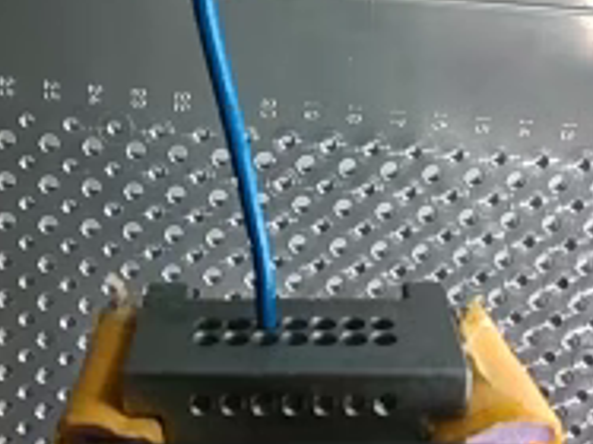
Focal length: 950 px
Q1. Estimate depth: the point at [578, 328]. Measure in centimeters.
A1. 47.8

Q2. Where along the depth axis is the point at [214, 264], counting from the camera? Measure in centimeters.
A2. 46.1

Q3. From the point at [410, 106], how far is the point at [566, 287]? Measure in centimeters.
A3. 12.1

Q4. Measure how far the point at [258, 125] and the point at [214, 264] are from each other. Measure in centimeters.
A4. 7.2

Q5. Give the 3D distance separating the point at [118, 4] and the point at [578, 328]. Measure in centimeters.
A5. 27.1

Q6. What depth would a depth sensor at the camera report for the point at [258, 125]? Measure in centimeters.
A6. 44.0

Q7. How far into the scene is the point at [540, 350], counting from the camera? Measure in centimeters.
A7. 48.1

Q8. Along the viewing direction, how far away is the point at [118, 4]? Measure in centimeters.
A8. 42.1

